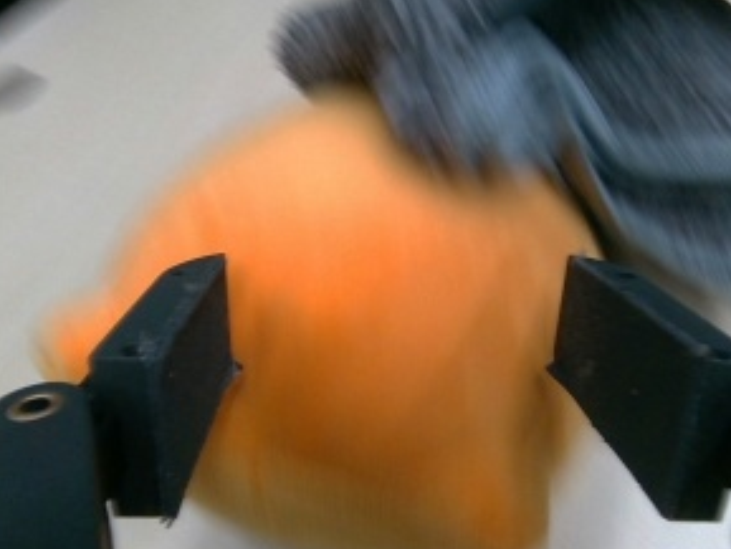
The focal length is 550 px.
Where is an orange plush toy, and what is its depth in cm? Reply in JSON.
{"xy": [395, 421], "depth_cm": 9.3}
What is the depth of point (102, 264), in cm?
26.5
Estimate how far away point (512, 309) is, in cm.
9.9
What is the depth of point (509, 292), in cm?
9.9
